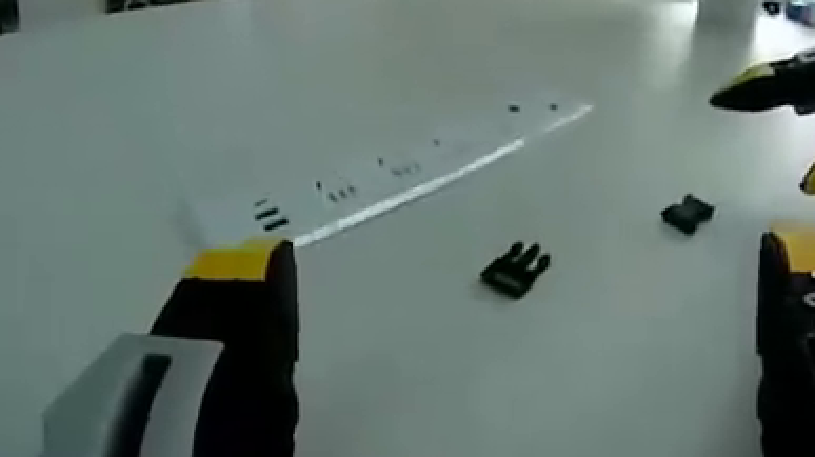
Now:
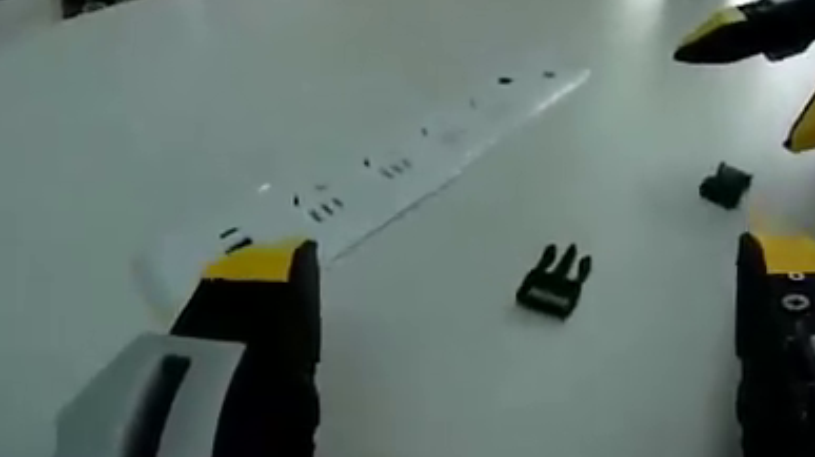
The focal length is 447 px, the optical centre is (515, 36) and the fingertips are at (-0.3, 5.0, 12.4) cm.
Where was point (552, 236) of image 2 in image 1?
[524, 236]
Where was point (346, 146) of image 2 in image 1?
[362, 147]
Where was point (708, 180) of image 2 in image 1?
[672, 207]
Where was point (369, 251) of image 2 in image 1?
[359, 235]
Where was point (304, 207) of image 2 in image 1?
[324, 190]
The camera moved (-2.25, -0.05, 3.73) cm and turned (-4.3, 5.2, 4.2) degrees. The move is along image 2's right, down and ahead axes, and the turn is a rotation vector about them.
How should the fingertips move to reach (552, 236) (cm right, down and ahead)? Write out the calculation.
Match in image 1: (524, 236)
Lens distortion: small
Corrected for the turn = (524, 236) rotated by (4.3, -5.2, -4.2) degrees = (497, 197)
Parallax in x = 497 - 552 = -55 px
Pixels from centre = 497 - 515 = -18 px
Depth = (focal length × move right - pixels from centre × move ahead) / parallax = (447 × (-2.25) - (-18) × 3.73) / (-55) = (-1005.75 - (-67.14)) / (-55) = -938.61 / (-55) = 17.1 cm
Right of the camera ≈ 1.5 cm
Down from the camera ≈ 8.3 cm
Offset = (right, down, depth) - fingertips = (1.5, 8.3, 17.1) - (-0.3, 5.0, 12.4) = (1.8, 3.3, 4.7) cm
Between the fingers? no
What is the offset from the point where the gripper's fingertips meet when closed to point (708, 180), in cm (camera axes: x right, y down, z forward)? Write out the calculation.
Match in image 1: (672, 207)
Lens distortion: significant, but it mostly cancels in the depth
Corrected for the turn = (672, 207) rotated by (4.3, -5.2, -4.2) degrees = (635, 156)
Parallax in x = 635 - 708 = -73 px
Pixels from centre = 635 - 515 = 120 px
Depth = (focal length × move right - pixels from centre × move ahead) / parallax = (447 × (-2.25) - 120 × 3.73) / (-73) = (-1005.75 - 447.6) / (-73) = -1453.35 / (-73) = 19.9 cm
Right of the camera ≈ 9.6 cm
Down from the camera ≈ 7.2 cm
Offset = (right, down, depth) - fingertips = (9.6, 7.2, 19.9) - (-0.3, 5.0, 12.4) = (9.9, 2.2, 7.5) cm
Between the fingers? no
